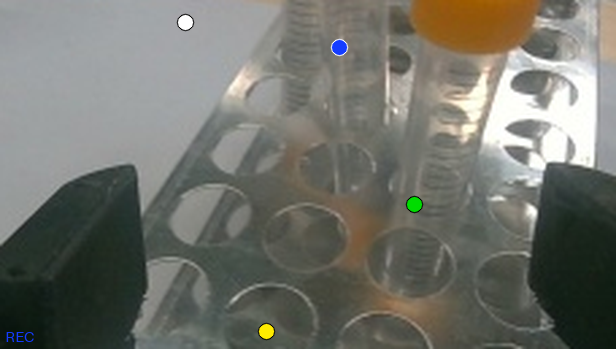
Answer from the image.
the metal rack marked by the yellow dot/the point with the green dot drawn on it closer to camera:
the metal rack marked by the yellow dot
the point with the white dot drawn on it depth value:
333 mm
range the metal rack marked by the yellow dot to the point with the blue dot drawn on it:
66 mm
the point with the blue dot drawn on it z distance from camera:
138 mm
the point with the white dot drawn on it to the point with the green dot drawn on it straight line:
237 mm
